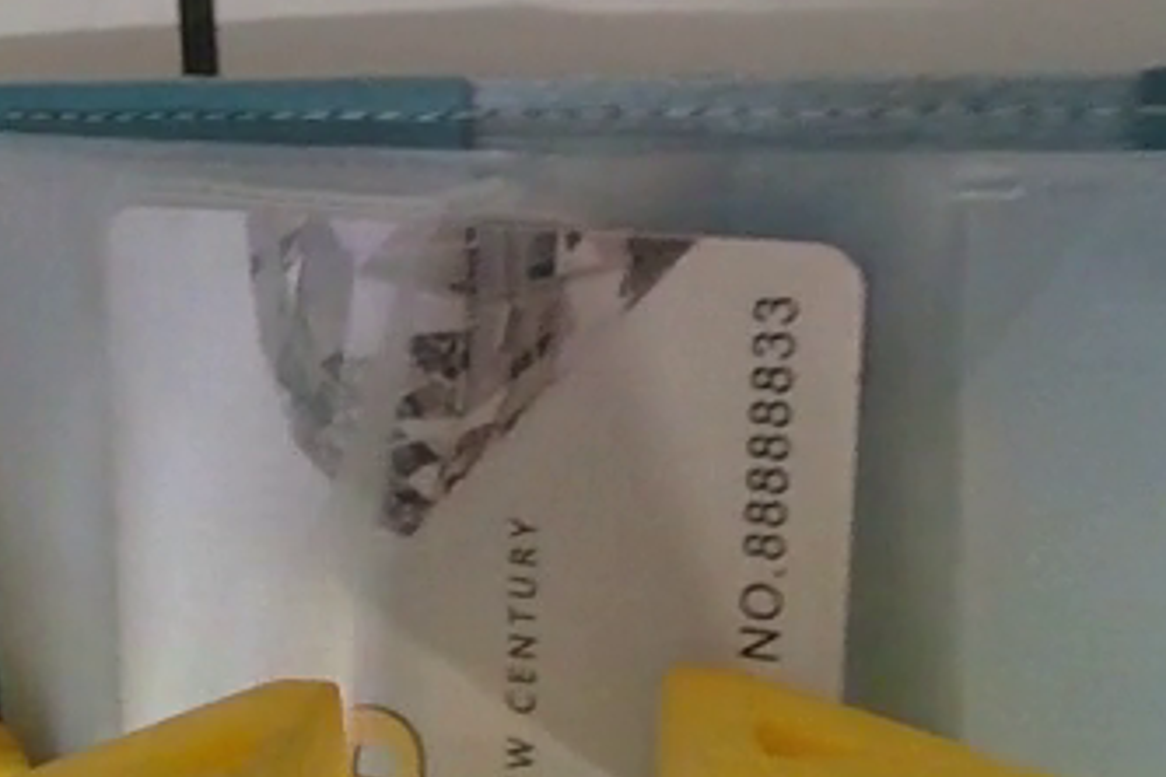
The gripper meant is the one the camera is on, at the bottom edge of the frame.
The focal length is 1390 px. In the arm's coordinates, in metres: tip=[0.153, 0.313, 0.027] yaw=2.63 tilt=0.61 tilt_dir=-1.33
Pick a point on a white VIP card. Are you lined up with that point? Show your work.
White VIP card: at (695, 404)
Where the gripper would land if it went straight down: (543, 710)
Gap right in the image ≈ 0.012 m
Gap up in the image ≈ 0.024 m
Image right, in the arm's axes = (cos(yaw), sin(yaw)) = (cos(2.63), sin(2.63)) = (-0.872, 0.490)
Image up, in the arm's axes = (-sin(yaw), cos(yaw)) = (-0.490, -0.872)
Move = gap right × image right + gap up × image up = 0.012 × (-0.872, 0.490) + 0.024 × (-0.490, -0.872) = (-0.022, -0.015) m
New position = tip + move = (0.153, 0.313) + (-0.022, -0.015) = (0.131, 0.298) m
Length of the move = √((-0.022)² + (-0.015)²) = 0.027 m
Lined up (within 0.02 m)? 0.027 ≥ 0.02, so no
